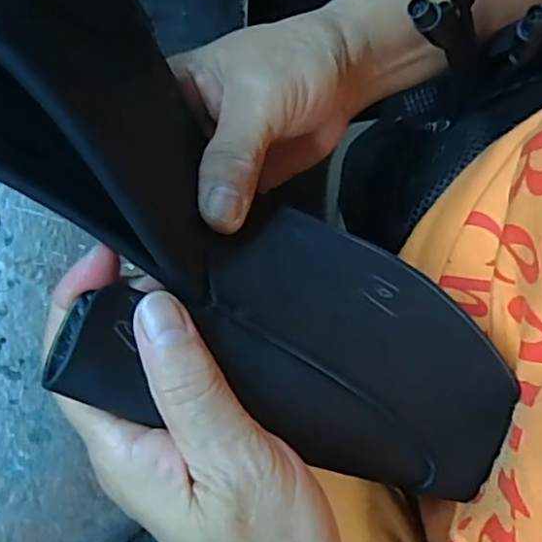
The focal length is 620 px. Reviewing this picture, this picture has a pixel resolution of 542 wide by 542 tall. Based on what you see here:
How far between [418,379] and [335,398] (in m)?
0.036

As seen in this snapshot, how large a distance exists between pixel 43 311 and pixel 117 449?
13.1cm

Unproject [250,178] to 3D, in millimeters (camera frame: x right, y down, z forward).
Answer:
(-9, -34, 229)

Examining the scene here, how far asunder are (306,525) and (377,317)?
81 millimetres

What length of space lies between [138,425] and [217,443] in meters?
0.027

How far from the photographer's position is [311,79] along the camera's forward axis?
0.244 meters

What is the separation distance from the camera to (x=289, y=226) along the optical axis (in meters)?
0.243

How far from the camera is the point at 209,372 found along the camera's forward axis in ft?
0.597

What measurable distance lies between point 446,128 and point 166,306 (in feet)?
0.773

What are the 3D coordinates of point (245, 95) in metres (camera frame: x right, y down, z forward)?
(-0.011, -0.066, 0.234)

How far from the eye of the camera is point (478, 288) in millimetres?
276

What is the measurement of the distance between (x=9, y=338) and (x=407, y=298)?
0.610 feet

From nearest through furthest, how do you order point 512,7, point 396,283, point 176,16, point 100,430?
1. point 100,430
2. point 396,283
3. point 512,7
4. point 176,16

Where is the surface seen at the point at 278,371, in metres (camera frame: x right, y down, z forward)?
(0.002, 0.034, 0.208)

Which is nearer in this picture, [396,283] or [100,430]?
[100,430]

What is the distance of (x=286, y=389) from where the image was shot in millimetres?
208

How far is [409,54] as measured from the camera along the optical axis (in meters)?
0.294

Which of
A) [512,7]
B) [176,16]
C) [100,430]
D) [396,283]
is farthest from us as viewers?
[176,16]

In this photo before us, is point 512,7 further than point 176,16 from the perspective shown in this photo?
No

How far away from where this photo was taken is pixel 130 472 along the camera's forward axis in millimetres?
182

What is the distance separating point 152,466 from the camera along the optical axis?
0.596ft

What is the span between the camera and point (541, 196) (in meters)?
0.235
